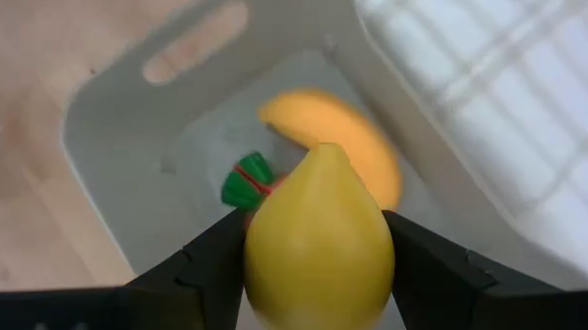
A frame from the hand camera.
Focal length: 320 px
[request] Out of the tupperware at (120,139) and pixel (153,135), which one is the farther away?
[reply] Pixel (153,135).
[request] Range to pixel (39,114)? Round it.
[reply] 0.21 metres.
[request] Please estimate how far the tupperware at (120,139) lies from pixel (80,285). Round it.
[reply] 0.12 metres.
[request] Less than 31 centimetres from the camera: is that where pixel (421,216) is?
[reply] Yes.
